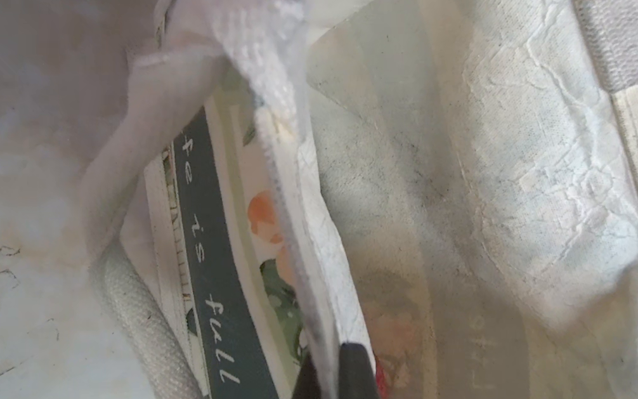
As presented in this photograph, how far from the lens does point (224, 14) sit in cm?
6.9

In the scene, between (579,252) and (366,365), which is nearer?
(366,365)

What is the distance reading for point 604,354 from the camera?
216 mm

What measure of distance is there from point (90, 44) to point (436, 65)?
0.212 metres

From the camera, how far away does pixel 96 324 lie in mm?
260

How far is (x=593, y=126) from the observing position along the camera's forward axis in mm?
179

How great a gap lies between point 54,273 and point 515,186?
0.253 metres

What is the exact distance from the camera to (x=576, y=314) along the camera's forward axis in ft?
0.735

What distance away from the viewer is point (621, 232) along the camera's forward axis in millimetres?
197

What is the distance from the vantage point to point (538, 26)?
0.163 metres

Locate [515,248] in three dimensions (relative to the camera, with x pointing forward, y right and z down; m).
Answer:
(0.226, 0.104, 0.022)

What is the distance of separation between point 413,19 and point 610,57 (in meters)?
0.082

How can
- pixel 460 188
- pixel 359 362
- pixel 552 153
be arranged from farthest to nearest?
pixel 460 188 → pixel 552 153 → pixel 359 362

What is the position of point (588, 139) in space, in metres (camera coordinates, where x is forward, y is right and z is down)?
(0.184, 0.120, -0.026)

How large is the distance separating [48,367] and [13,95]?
0.142 m

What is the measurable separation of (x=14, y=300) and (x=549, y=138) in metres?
0.283

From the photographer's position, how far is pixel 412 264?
27.0 cm

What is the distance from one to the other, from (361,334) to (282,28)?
60 millimetres

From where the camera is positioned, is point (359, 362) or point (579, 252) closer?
point (359, 362)

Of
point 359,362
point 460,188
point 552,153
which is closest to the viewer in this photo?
point 359,362

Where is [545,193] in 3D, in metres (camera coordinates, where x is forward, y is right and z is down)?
(0.204, 0.110, -0.004)

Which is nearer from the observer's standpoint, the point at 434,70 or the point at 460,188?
the point at 434,70

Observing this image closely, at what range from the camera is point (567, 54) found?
165 millimetres
